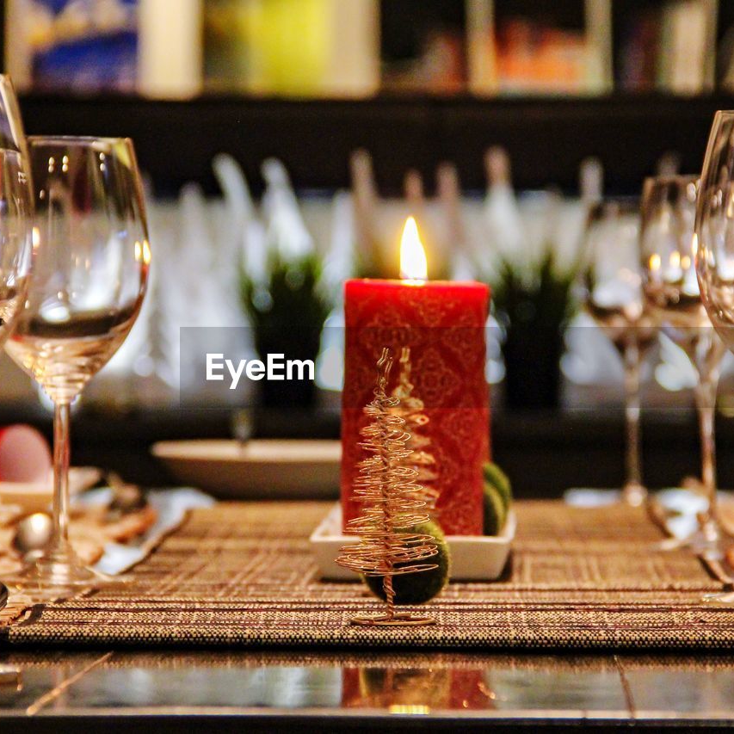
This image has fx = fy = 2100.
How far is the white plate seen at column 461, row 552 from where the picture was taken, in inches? 39.6in.
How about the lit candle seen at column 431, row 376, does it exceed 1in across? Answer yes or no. Yes.
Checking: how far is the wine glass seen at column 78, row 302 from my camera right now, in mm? 1029mm.
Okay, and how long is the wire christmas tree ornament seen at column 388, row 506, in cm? 12.0cm.
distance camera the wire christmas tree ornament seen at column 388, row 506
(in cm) 90.0cm.
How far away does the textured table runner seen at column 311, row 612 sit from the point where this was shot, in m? 0.908m.
